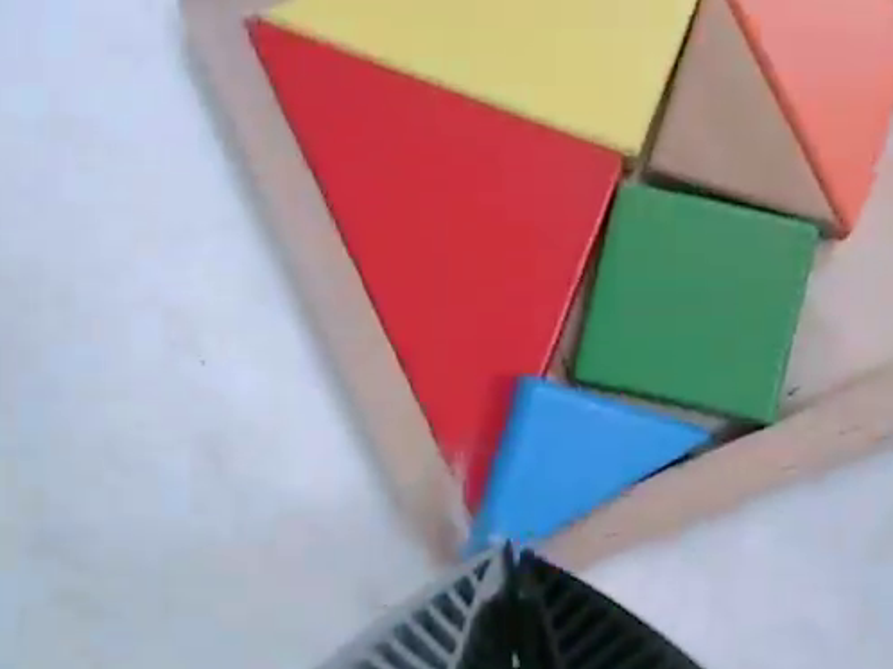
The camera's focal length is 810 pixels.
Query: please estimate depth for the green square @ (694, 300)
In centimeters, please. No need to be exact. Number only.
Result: 14
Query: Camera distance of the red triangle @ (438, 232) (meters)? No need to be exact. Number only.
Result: 0.14
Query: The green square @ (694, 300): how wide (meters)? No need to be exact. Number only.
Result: 0.04
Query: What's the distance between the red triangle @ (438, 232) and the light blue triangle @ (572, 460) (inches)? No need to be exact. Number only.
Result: 2
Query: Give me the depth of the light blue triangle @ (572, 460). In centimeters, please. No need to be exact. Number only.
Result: 14
